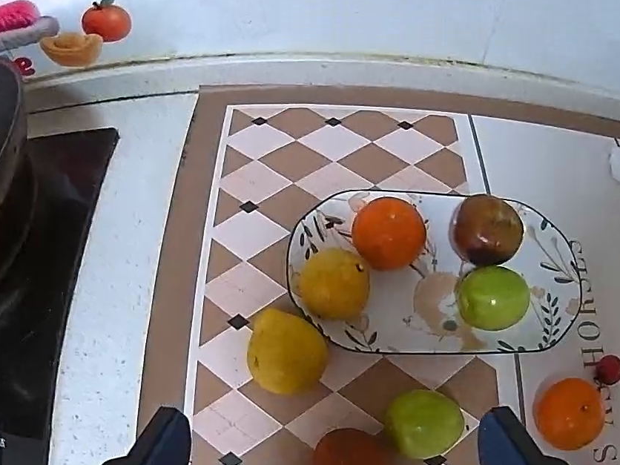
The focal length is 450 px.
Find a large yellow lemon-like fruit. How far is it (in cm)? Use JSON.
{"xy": [286, 353], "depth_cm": 32.5}
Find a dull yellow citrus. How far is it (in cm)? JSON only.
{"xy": [333, 284], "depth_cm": 34.4}
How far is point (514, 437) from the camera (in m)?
0.095
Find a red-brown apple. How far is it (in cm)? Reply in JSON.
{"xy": [489, 228], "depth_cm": 37.0}
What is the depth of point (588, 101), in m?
0.512
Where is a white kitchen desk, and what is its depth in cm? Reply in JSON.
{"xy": [121, 297], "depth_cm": 39.6}
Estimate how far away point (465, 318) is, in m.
0.371
